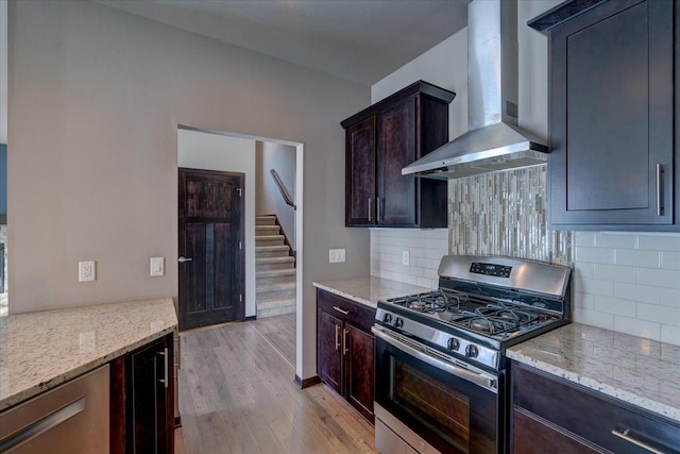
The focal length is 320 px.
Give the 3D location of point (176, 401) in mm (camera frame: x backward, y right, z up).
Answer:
(-2328, -1174, -1255)

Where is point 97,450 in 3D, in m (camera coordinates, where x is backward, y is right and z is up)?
(-1.30, -0.97, -0.89)

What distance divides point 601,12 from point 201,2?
2.13m

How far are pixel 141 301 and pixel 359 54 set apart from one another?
2.44 m

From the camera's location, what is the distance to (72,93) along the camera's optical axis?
1.94 metres

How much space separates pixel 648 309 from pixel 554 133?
3.00 ft

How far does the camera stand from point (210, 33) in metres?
2.34

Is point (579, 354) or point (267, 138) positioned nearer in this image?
point (579, 354)

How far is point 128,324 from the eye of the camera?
5.42 feet

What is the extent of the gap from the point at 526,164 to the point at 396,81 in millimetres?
1529

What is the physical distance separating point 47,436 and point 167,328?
1.87ft

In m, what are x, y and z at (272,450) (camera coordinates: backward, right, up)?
(-2.06, -0.43, -1.42)

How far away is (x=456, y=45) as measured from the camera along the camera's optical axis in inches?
92.8

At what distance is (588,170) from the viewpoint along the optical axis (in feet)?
4.65

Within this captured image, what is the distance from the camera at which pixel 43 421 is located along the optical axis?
43.7 inches

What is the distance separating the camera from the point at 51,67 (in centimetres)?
189

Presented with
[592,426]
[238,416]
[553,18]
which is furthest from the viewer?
[238,416]

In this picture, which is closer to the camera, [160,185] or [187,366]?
[160,185]

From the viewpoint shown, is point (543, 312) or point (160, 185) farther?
point (160, 185)

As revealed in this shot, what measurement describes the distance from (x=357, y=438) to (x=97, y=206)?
2.26 m

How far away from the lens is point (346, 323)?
8.02ft

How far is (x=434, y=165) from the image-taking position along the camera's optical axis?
6.22ft

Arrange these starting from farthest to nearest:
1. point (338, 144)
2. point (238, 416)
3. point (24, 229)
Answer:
point (338, 144)
point (238, 416)
point (24, 229)
